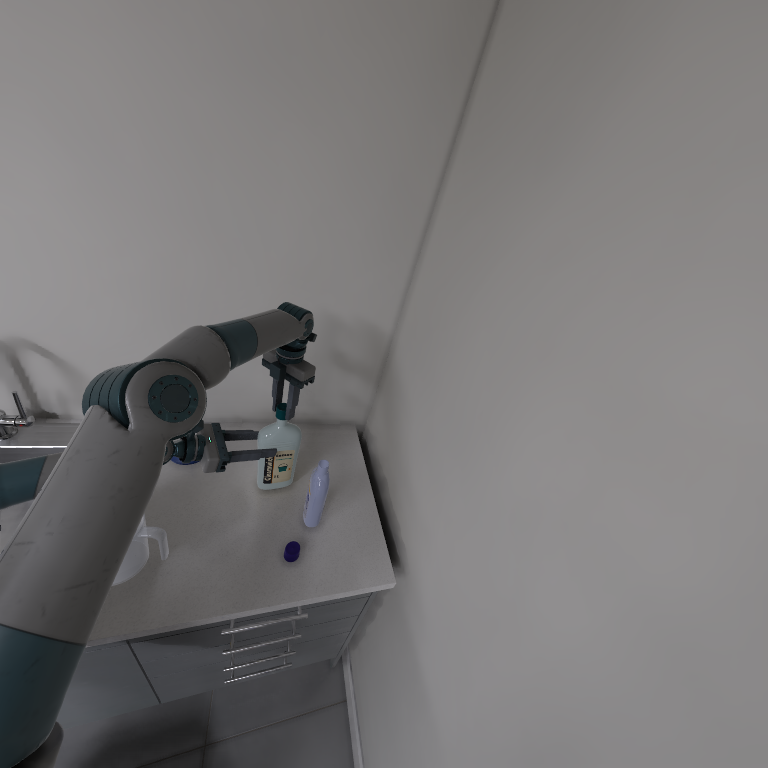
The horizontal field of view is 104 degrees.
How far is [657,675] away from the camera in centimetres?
31.8

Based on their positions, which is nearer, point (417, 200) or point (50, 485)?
point (50, 485)

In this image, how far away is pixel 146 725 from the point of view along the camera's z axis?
1056 mm

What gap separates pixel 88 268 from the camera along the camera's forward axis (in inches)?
28.87

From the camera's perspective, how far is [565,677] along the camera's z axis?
1.344 feet

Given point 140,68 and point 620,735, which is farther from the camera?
point 140,68

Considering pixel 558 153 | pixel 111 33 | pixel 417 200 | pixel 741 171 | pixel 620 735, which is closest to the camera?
pixel 741 171

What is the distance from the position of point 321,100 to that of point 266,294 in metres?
0.474

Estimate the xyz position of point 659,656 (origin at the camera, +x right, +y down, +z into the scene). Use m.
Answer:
(0.294, 0.291, 0.317)

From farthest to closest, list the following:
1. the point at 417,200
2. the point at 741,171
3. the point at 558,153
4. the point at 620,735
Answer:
the point at 417,200 → the point at 558,153 → the point at 620,735 → the point at 741,171

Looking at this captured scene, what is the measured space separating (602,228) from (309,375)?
0.588 meters

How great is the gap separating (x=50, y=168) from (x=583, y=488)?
1154 mm

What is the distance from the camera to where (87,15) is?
0.524m

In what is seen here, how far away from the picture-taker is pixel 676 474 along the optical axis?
1.033ft

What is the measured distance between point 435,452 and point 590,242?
20.88 inches

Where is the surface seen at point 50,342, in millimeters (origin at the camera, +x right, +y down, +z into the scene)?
(-905, -113, 806)

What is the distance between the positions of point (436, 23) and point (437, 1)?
30mm

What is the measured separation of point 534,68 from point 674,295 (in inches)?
20.54

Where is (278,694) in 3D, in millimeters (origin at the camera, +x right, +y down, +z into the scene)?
(-426, 1255, 1201)

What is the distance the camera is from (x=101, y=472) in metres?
0.299

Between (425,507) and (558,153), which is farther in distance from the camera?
(425,507)

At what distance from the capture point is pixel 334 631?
40.51 inches

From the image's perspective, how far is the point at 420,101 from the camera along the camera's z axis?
0.709 metres
